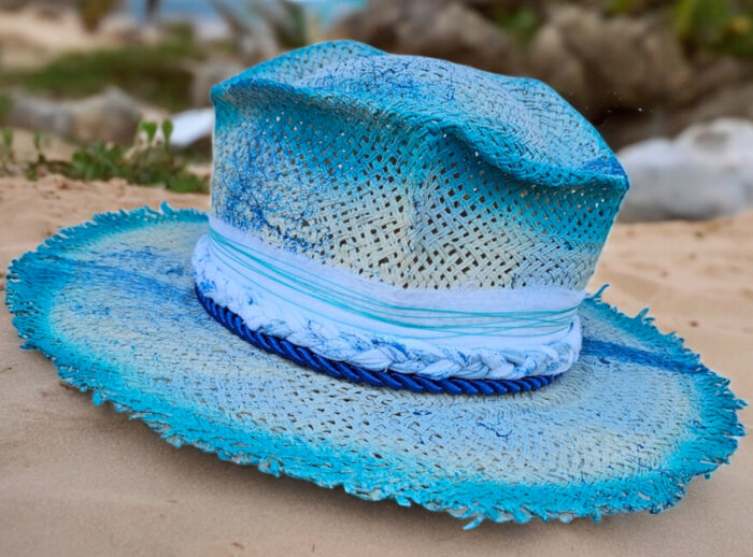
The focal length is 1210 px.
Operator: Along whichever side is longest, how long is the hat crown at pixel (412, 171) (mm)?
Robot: 201 millimetres
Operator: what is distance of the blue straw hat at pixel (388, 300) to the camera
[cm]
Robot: 58.1 centimetres
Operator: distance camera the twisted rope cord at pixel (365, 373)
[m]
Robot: 0.581 metres
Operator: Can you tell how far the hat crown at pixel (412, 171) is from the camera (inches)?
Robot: 22.4 inches
